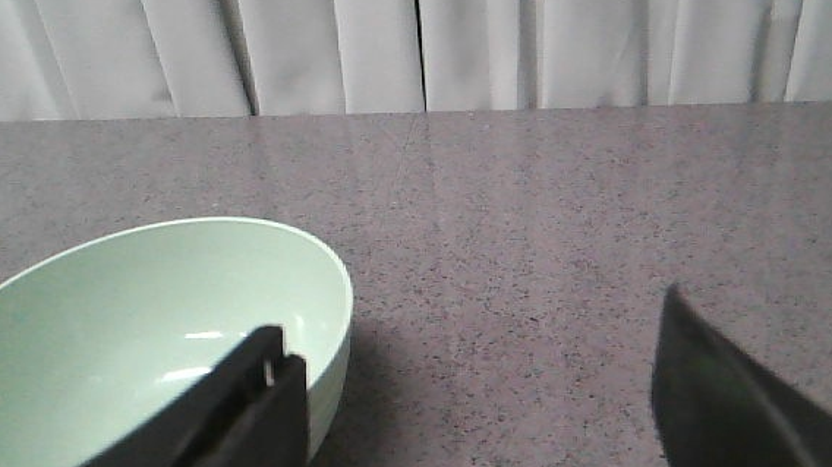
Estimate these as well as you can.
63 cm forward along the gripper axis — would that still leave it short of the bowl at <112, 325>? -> no
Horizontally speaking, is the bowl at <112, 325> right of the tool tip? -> no
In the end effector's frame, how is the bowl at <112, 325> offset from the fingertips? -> left 20.7 cm, down 16.0 cm, forward 26.5 cm
